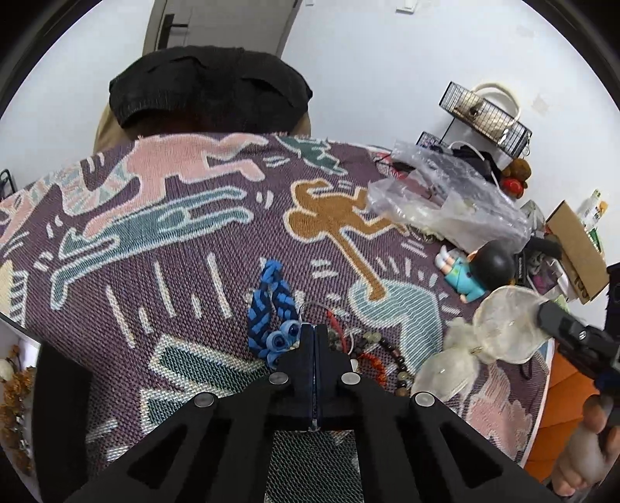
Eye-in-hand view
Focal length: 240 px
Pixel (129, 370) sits 114 mm from the camera.
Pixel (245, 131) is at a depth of 421 mm.
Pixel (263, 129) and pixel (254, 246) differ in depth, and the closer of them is pixel (254, 246).
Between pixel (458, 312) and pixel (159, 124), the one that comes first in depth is pixel (458, 312).
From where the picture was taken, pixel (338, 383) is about 80 mm away.
